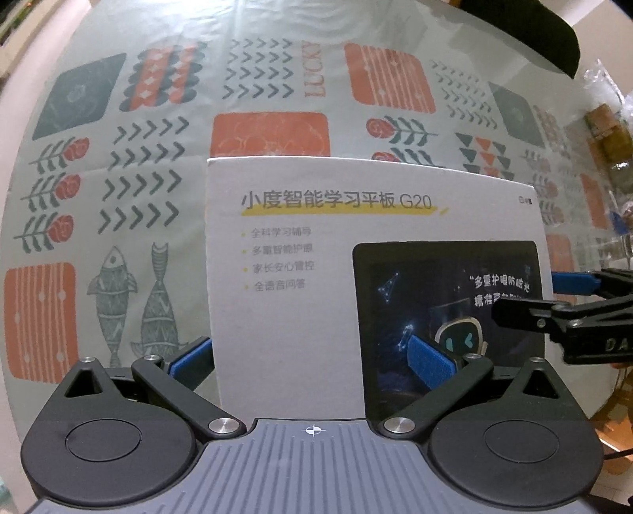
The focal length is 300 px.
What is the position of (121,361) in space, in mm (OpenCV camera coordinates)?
(-143, 68, 179)

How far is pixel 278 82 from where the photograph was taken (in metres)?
0.236

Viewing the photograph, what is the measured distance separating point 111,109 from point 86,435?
281 mm

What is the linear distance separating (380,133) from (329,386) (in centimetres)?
22.5

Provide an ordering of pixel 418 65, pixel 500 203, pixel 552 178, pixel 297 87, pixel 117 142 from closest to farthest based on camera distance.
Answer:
pixel 500 203 < pixel 117 142 < pixel 297 87 < pixel 418 65 < pixel 552 178

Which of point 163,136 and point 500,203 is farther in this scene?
point 163,136

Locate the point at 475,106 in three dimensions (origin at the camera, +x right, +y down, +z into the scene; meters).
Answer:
(0.203, -0.206, 0.289)

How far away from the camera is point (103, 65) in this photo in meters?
0.202

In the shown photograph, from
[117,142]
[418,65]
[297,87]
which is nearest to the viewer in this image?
[117,142]

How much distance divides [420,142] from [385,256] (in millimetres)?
184

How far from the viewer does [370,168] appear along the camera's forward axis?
14.1cm

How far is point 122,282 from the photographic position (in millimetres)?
187

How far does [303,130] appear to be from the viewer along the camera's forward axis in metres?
0.234

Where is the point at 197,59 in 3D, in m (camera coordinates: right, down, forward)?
(-0.116, -0.212, 0.224)

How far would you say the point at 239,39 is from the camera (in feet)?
0.776

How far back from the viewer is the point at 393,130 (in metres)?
0.253

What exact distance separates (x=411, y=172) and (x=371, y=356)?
9.8 cm

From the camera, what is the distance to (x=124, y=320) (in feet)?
0.605

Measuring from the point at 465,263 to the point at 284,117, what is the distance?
18.8 centimetres

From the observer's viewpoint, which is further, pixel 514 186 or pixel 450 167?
pixel 450 167

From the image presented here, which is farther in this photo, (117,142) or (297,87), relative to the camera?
(297,87)

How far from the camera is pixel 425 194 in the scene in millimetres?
147

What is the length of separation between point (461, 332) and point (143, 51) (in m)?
0.385
